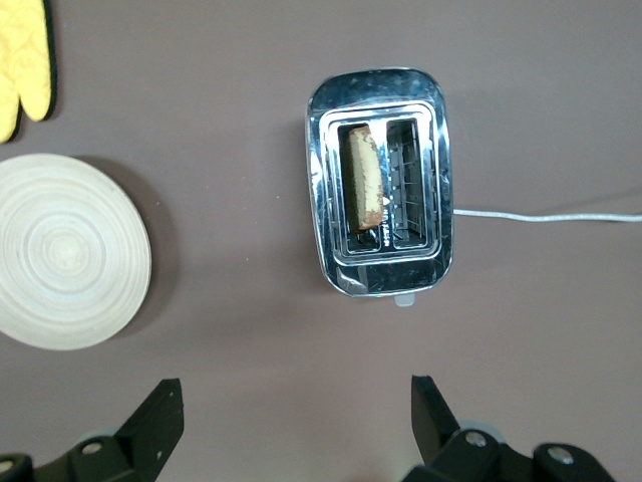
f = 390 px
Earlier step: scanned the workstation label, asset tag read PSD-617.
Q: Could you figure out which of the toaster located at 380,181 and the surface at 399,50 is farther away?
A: The surface at 399,50 lies farther out.
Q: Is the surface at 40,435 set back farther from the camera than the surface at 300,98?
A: Yes
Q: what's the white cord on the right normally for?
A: supplying electrical power
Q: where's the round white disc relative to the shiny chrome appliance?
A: The white disc is to the left of the chrome appliance.
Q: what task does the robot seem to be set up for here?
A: making toast
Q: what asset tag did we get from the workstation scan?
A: The workstation asset tag was PSD-617.
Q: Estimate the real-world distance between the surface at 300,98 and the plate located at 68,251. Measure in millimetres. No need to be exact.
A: It's about 438 mm.
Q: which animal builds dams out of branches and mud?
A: the beaver
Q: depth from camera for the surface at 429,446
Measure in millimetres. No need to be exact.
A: It's roughly 126 mm from the lens.
